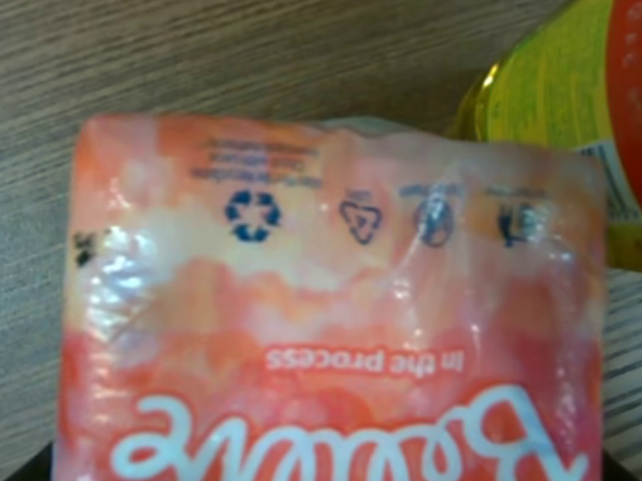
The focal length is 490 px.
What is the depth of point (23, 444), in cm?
15.4
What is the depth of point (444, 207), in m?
0.050
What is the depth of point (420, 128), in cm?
15.7
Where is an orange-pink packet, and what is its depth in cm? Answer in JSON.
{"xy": [321, 324], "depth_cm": 4.6}
